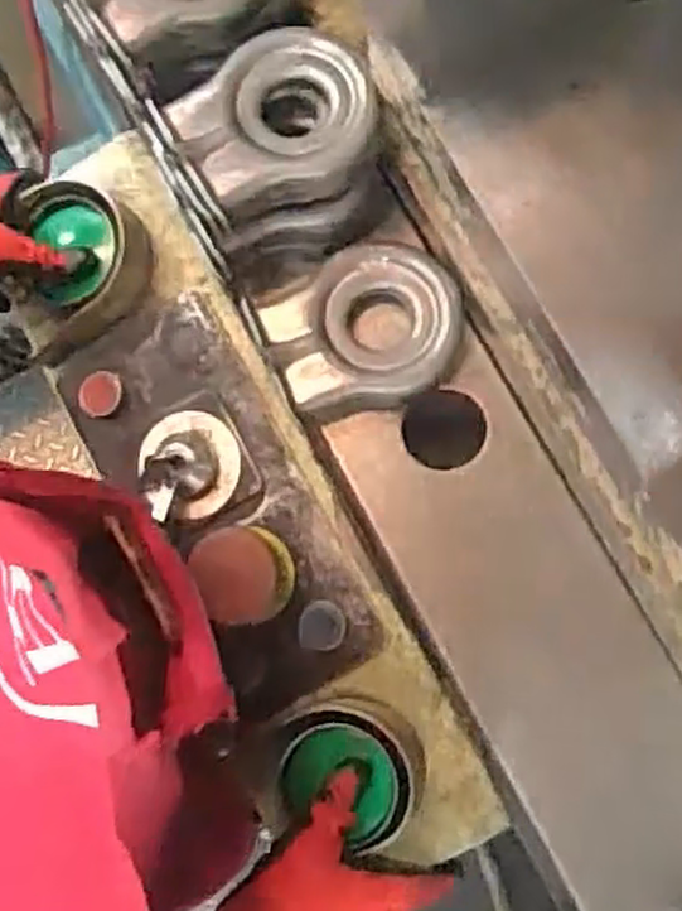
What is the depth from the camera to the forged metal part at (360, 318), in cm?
59.6
